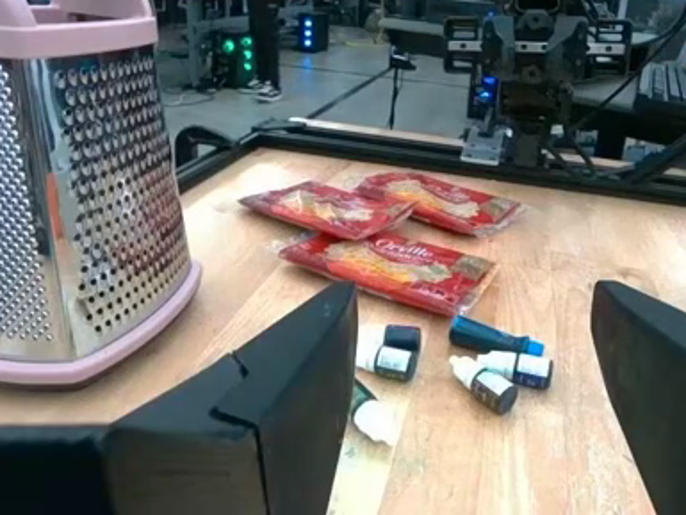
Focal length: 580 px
Question: What is the current distance between the fingertips and the perforated shiny metal grater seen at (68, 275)?
Answer: About 285 mm

